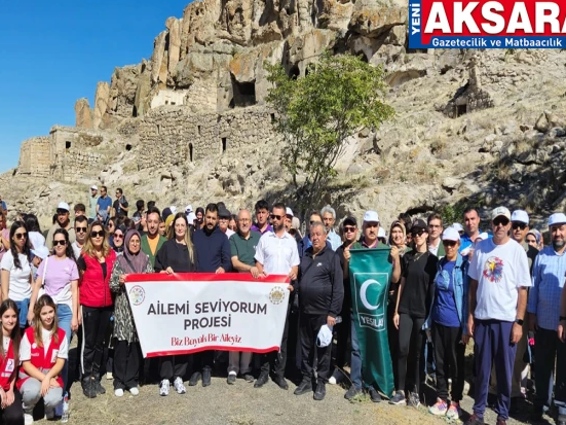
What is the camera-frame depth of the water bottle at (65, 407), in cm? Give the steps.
Edges: (66, 392), (64, 423)
Real size parallel to the image plane ~ 34.5 cm
Size in the image = sqrt((66 - 64)**2 + (423 - 392)**2) = 31 px
Focal length ~ 460 px
Distance = focal length * real size / size in the image = 460 * 34.5 / 31 = 511.9 cm
